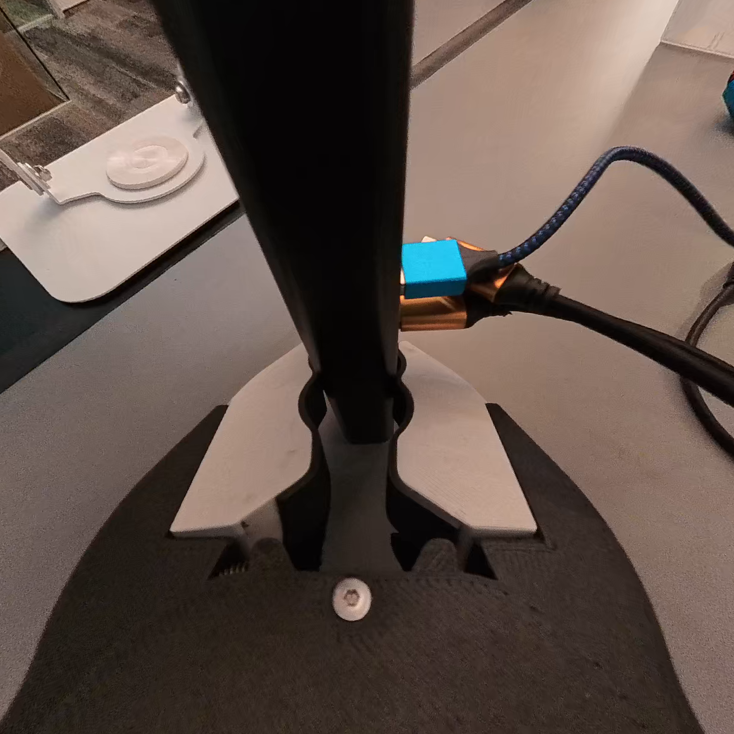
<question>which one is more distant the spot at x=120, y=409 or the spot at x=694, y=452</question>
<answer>The spot at x=120, y=409.</answer>
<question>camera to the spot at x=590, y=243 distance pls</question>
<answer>0.206 m.</answer>
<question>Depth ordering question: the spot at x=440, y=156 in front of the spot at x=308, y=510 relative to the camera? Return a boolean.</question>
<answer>False</answer>
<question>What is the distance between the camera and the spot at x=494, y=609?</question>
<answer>0.049 m.</answer>
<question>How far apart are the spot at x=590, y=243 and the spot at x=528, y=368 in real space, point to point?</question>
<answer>0.099 m.</answer>
